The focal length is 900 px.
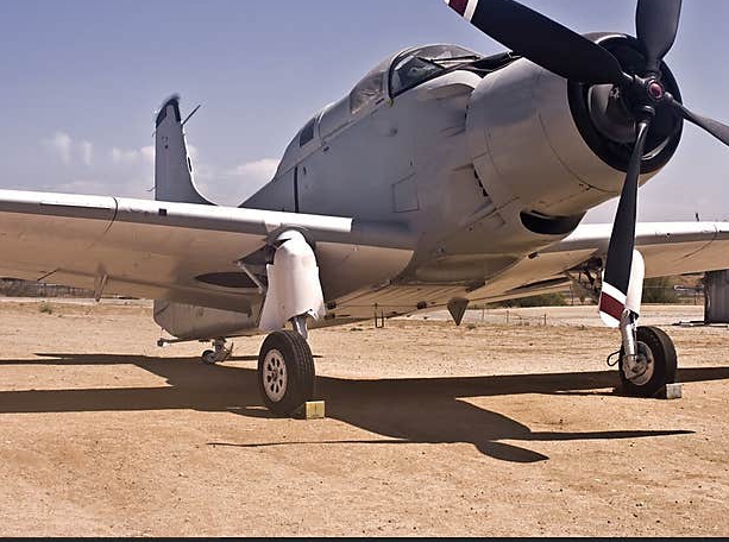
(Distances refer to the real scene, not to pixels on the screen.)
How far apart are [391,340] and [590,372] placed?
47.2 feet

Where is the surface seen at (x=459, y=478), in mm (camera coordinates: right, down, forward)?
(741, 1615, 7083)

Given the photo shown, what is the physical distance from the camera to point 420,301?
13485 mm

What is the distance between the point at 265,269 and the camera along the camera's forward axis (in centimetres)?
1164

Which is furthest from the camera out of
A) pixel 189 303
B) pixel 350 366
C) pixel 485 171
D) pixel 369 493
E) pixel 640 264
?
pixel 350 366

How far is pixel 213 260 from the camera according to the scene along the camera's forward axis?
12.2m

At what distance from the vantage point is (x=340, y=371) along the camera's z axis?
18165 millimetres

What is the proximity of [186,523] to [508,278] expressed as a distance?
8.42 meters

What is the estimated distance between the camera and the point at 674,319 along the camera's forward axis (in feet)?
163

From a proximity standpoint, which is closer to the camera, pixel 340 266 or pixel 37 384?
pixel 340 266

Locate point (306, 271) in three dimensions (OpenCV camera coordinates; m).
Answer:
(-0.70, 0.01, 10.70)

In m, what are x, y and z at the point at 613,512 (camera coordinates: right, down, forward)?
(1.63, 1.59, 5.99)

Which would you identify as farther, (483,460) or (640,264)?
(640,264)

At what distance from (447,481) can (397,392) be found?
635 cm

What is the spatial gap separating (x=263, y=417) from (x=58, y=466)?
348 cm

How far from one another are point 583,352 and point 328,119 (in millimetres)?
12083

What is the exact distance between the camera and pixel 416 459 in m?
7.84

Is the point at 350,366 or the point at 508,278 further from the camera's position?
the point at 350,366

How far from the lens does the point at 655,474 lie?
7300mm

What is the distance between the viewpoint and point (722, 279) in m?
43.6

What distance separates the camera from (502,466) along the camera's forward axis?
7599 millimetres
